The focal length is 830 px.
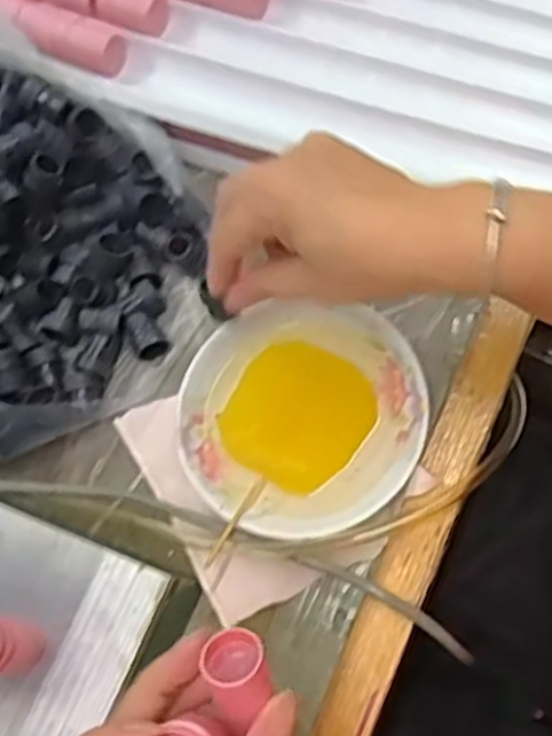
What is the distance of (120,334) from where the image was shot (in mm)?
509

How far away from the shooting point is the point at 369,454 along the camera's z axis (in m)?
0.45

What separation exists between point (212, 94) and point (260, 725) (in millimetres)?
350

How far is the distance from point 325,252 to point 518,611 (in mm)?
298

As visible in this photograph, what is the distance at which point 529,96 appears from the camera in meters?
0.45

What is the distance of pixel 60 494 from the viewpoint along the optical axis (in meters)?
0.47

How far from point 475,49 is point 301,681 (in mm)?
365

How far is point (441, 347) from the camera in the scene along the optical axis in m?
0.47

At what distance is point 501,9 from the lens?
47.5 cm

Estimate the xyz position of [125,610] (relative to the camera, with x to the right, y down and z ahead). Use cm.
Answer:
(-6.9, 11.6, 41.8)

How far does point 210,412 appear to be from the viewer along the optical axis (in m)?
0.48

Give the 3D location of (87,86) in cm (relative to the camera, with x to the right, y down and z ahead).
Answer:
(-10.7, -16.6, 51.3)

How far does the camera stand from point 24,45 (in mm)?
509

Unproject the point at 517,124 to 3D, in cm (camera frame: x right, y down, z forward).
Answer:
(13.4, -13.5, 44.4)

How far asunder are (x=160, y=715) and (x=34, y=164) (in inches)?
13.22

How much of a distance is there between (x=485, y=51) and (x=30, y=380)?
0.32m

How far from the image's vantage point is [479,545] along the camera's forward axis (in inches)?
20.13
